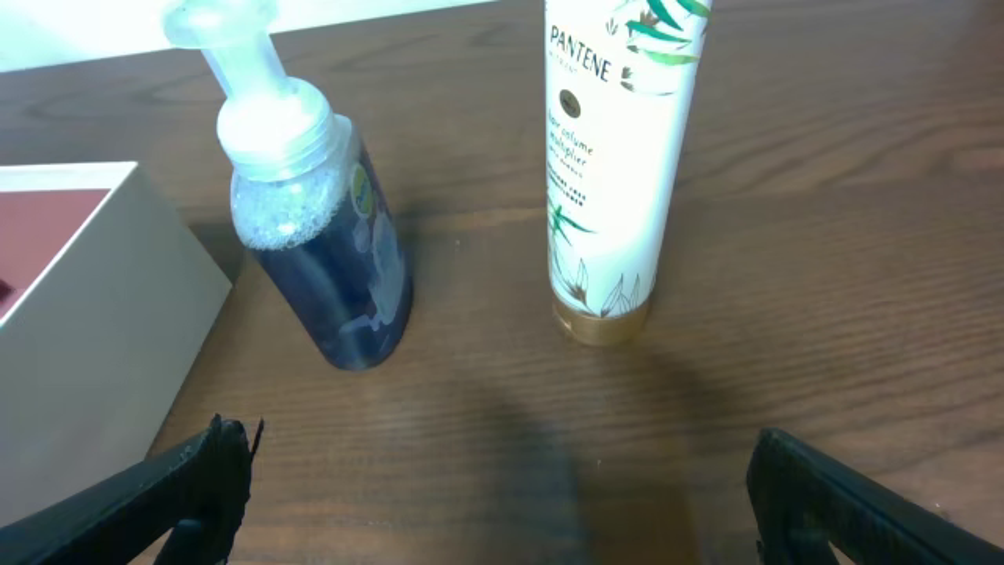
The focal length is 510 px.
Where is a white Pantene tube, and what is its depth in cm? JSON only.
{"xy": [622, 49], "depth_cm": 13.9}
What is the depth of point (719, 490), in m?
0.20
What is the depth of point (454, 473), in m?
0.22
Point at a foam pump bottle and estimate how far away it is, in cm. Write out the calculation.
Location: (308, 206)
Opposite edges: (232, 200), (366, 151)
Size in the image = √((366 - 232)² + (200 - 151)²) = 143 px
True size ≈ 5.6 cm
Distance = focal length · true size / size in the image = 510 · 5.6 / 143 = 20.0 cm
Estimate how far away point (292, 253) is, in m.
0.19
